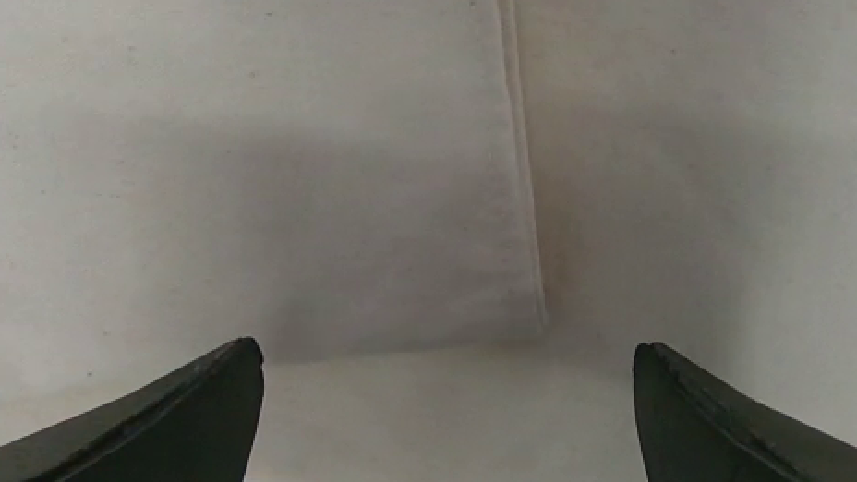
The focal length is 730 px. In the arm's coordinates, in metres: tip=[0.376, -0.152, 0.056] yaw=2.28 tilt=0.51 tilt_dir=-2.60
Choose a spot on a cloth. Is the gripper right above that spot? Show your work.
Cloth: at (205, 84)
Going straight down, the gripper lands at: (443, 285)
Error right in the image ≈ -0.051 m
Error up in the image ≈ 0.051 m
Image right, in the arm's axes = (cos(yaw), sin(yaw)) = (cos(2.28), sin(2.28)) = (-0.651, 0.759)
Image up, in the arm's axes = (-sin(yaw), cos(yaw)) = (-0.759, -0.651)
Move = error right * image right + error up * image up = -0.051 * (-0.651, 0.759) + 0.051 * (-0.759, -0.651) = (-0.006, -0.072) m
Target = tip + move = (0.376, -0.152) + (-0.006, -0.072) = (0.370, -0.224) m
Length of the move = sqrt((-0.006)^2 + (-0.072)^2) = 0.072 m
Lined up (within 0.02 m)? 0.072 >= 0.02, so no
